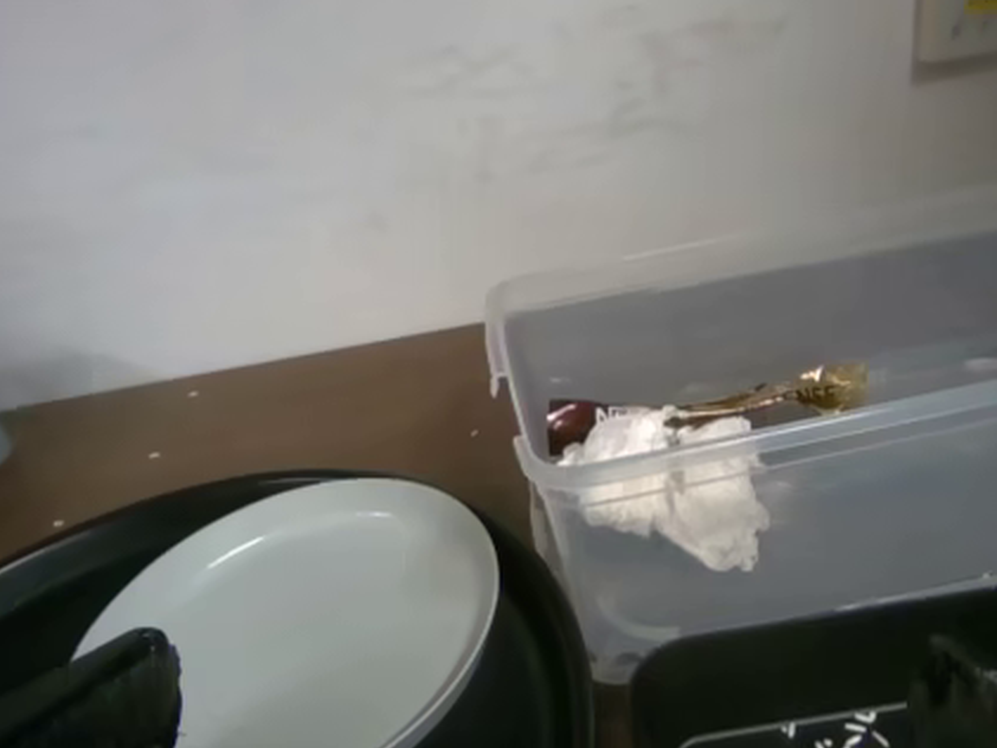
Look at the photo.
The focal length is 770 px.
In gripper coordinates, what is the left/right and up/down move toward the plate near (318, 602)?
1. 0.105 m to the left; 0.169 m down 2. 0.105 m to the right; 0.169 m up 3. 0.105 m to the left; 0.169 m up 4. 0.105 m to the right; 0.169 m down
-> 1.
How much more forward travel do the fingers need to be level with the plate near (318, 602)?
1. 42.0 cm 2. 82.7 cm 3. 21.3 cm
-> 3.
